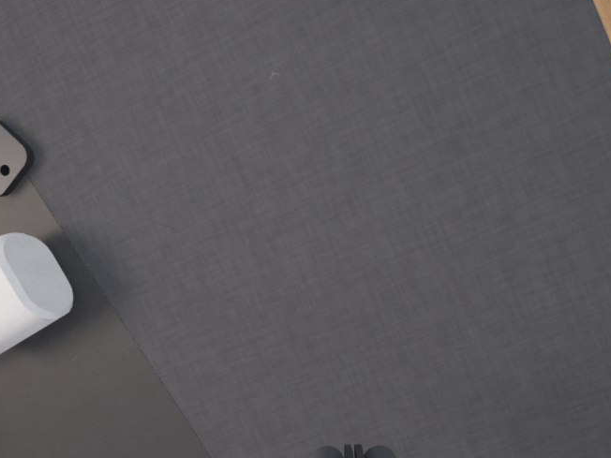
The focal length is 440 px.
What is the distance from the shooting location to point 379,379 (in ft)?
0.488

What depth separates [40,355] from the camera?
167mm

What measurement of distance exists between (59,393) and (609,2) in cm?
122.3

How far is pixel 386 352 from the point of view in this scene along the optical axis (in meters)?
0.148

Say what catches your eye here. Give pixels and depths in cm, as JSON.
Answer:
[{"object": "plug", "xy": [18, 292], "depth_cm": 14.1}]

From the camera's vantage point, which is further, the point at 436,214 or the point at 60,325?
the point at 60,325

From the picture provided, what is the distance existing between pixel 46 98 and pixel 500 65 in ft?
0.510

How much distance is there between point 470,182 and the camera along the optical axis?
0.457 ft

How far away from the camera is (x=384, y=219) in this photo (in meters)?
0.144

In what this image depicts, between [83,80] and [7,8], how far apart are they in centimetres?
3.8

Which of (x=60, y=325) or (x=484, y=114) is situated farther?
(x=60, y=325)

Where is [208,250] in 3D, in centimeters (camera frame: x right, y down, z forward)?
(-3.4, 0.8, 15.4)

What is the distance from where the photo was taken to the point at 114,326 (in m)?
0.162

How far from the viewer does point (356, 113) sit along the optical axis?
0.470 ft

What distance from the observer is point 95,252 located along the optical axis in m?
0.161

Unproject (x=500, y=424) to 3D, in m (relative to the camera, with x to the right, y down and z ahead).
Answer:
(0.065, 0.065, 0.144)

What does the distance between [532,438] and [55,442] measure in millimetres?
173
